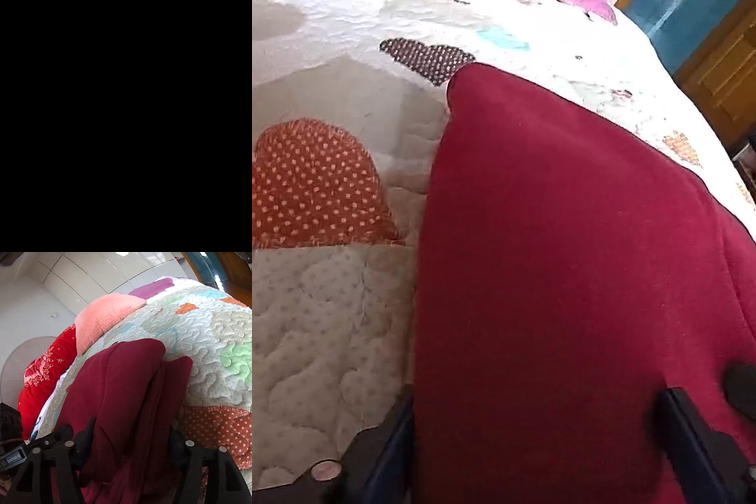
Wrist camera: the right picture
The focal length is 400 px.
Can you tell if the dark red folded garment @ [567, 288] is more than 30 cm away from the camera? Write 1 for yes and 0 for no. 0
For this image, determine the depth of the point at [493, 26]. around 36.0 cm
distance the point at [632, 151] and the dark red folded garment @ [567, 288] around 10.1 cm
In terms of distance from the camera, does the point at [700, 150] exceed the point at [472, 401]? Write 1 for yes and 0 for no. 1
